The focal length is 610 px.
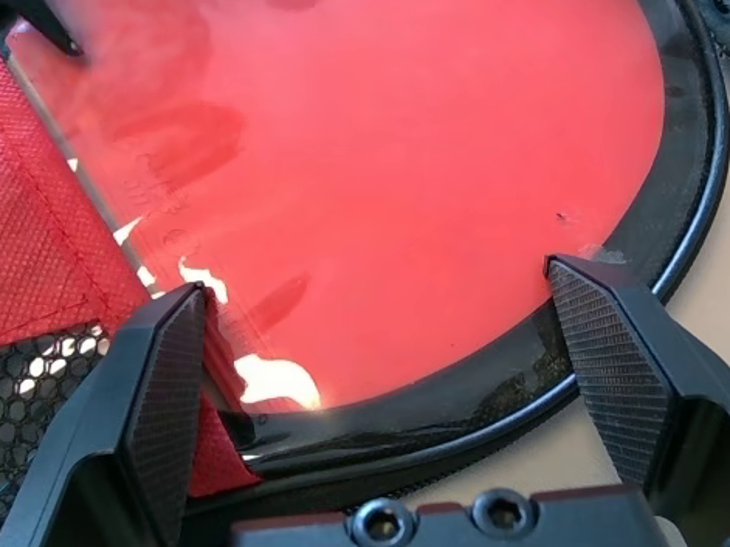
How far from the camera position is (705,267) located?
0.143m

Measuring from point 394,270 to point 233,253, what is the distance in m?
0.036

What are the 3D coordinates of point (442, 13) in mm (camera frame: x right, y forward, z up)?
(19, 150, 65)

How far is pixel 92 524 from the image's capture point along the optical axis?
0.076 meters

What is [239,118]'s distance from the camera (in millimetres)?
146

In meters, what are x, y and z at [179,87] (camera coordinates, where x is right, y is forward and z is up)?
(-0.046, 0.150, 0.046)

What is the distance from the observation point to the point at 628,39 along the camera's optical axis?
0.146 meters

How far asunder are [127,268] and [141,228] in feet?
0.035

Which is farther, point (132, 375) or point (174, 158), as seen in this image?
point (174, 158)

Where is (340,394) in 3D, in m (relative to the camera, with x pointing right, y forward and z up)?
(-0.005, 0.126, -0.025)

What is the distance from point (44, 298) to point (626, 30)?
150mm

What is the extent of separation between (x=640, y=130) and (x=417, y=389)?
7.8cm

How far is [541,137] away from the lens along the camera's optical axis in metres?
0.139

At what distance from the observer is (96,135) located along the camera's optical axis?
0.487ft

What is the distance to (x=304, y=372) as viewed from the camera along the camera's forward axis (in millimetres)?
127

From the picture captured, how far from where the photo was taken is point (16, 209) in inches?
5.45

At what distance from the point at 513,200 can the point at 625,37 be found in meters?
0.053

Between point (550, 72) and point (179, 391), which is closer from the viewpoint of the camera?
point (179, 391)

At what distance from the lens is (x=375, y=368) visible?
0.416 ft

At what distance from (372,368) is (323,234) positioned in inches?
1.24

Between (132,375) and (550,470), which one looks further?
(550,470)
